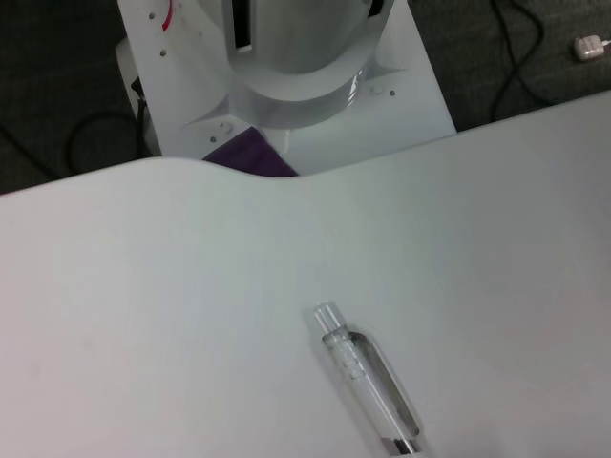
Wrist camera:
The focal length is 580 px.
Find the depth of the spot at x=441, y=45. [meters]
I'd say 1.137 m.
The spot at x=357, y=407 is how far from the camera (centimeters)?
The depth is 22.3 cm.
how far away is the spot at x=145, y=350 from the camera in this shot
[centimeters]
Its depth is about 22.1 cm.
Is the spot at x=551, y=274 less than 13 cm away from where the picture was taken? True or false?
false
